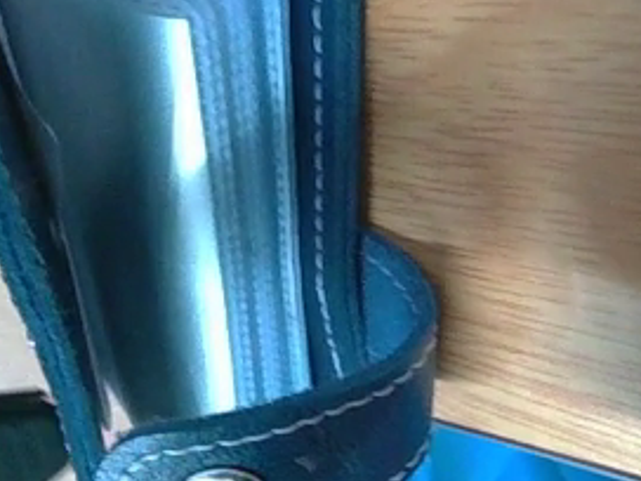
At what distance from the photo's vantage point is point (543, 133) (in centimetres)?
8.8

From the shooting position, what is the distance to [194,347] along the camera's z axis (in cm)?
12.1

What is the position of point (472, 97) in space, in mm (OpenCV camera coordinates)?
(15, -14, 93)

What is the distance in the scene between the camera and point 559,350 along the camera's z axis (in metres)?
0.10

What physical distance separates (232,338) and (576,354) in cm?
4.3

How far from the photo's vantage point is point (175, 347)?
12.2 centimetres

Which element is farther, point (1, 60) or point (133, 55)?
point (1, 60)

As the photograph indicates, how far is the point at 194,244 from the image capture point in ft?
0.37

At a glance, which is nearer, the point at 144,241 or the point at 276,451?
the point at 276,451

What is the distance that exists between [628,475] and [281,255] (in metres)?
0.05

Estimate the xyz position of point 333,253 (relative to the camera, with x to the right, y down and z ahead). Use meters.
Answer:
(0.002, 0.002, 0.112)

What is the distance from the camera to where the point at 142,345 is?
126mm

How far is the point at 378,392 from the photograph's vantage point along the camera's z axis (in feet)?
0.32

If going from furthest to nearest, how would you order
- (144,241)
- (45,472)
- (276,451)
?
(45,472) > (144,241) > (276,451)

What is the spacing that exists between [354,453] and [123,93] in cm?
4.8

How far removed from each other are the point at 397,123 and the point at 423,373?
0.091 ft

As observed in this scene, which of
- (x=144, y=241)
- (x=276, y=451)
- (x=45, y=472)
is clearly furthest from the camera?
(x=45, y=472)

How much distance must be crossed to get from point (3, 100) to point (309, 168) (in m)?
0.05

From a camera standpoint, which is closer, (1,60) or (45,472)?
(1,60)

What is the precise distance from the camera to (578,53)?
0.08 m

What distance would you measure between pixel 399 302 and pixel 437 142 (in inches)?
0.84

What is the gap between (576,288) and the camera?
95 mm

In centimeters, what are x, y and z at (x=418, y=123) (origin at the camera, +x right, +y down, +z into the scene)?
(1.1, -1.3, 10.1)
